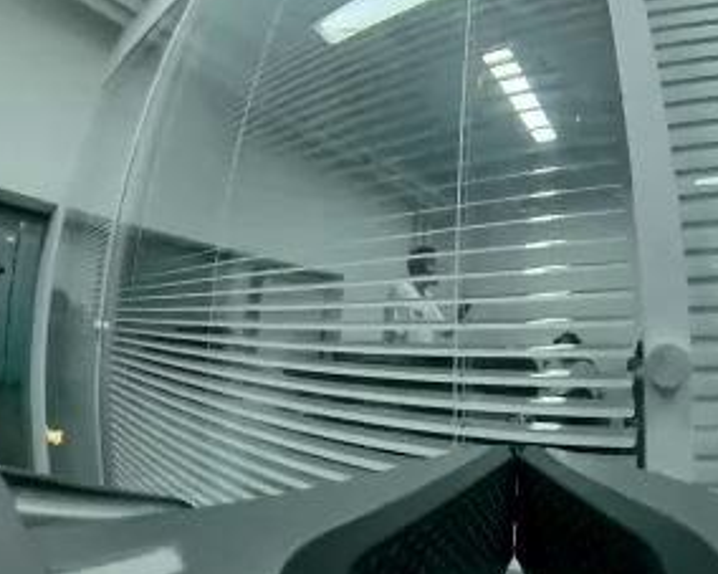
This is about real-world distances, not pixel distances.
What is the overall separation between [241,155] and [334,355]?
1.391ft

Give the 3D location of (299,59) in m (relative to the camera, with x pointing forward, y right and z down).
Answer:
(0.641, -0.126, -0.385)

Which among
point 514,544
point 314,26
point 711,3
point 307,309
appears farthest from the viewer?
point 314,26

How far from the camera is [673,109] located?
23.2 centimetres

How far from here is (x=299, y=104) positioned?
60.3 cm

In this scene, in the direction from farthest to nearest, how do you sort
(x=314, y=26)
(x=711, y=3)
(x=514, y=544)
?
(x=314, y=26) → (x=711, y=3) → (x=514, y=544)

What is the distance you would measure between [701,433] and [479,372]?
0.645 ft

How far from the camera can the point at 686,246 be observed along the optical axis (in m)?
0.215

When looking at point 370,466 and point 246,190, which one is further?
point 246,190

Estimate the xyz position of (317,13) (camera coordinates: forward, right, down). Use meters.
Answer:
(0.651, -0.113, -0.490)

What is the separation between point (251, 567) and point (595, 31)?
45.7cm

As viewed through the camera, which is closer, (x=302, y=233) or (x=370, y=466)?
(x=370, y=466)

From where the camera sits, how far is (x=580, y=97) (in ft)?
0.974

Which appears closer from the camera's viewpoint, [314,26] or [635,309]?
[635,309]

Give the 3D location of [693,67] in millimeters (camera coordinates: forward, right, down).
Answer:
(221, 281, -209)

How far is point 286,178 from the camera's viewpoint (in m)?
0.580

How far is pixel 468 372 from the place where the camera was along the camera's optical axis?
0.339m

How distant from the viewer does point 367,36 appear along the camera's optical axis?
532mm

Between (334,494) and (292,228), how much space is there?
1.601ft

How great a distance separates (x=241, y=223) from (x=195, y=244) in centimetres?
15.4

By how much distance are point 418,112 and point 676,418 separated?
41.5 centimetres

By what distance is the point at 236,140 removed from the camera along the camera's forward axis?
720mm

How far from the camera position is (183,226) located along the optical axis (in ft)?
2.624
